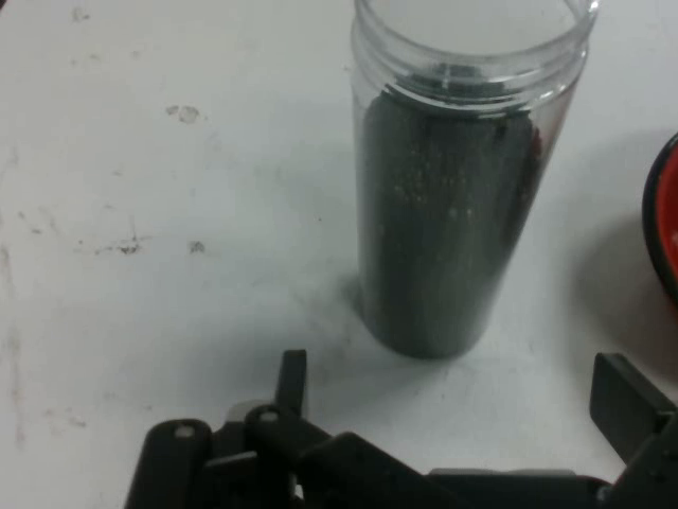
distance from camera to the jar located at 464,175?
A. 19 centimeters B. 33 centimeters C. 58 centimeters
A
distance from camera to point 52,481?
A. 52 centimeters B. 28 centimeters C. 188 centimeters D. 99 centimeters
B
distance from camera to point 263,348?
A. 77 centimeters B. 30 centimeters C. 19 centimeters D. 48 centimeters
B
distance from camera to point 257,315?
A. 31 centimeters B. 65 centimeters
A
distance from camera to point 206,154?
A. 21 centimeters B. 37 centimeters
B
distance from camera to point 520,220?
A. 22 centimeters B. 15 centimeters
A
For my depth test, please say which of point 486,484 and point 180,147 is the farther object.
A. point 180,147 B. point 486,484
A
